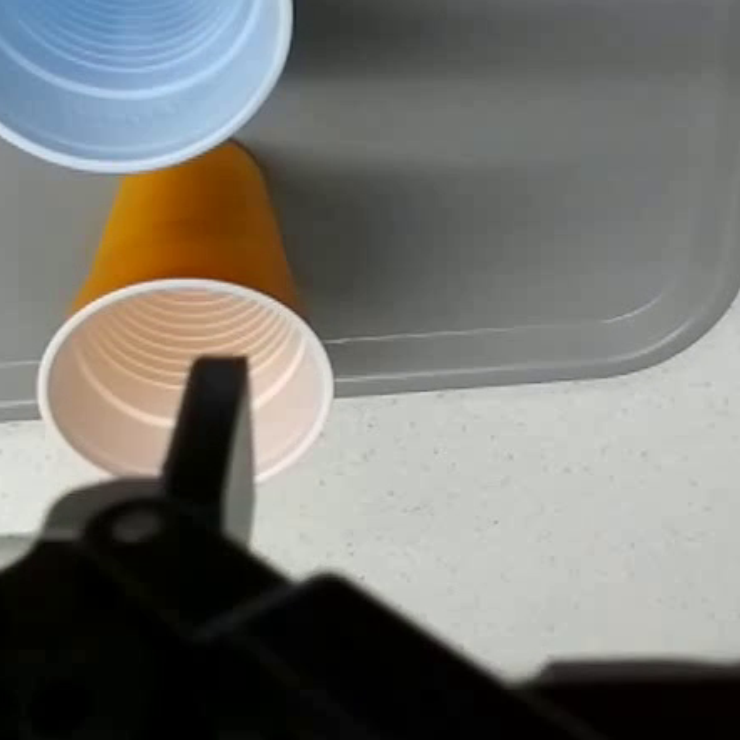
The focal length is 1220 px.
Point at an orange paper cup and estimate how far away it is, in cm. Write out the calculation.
Pixel: (179, 280)
Edge pixels: (39, 383), (293, 291)
Size in the image = √((293 - 39)² + (383 - 291)²) = 270 px
Physical size ≈ 8.4 cm
Depth = focal length · physical size / size in the image = 1220 · 8.4 / 270 = 38.0 cm
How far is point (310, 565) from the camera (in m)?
0.616
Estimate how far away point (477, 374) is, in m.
0.538
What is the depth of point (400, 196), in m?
0.493
